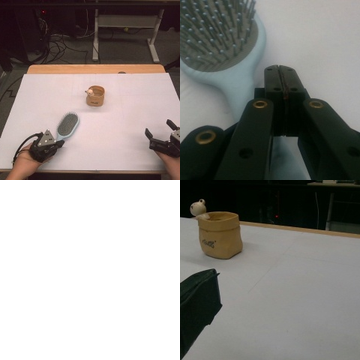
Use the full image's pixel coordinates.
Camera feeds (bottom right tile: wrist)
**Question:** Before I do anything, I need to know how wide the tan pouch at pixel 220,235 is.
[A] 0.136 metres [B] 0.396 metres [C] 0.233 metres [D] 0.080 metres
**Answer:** [D]

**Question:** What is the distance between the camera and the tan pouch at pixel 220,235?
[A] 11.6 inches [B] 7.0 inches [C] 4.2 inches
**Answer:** [A]

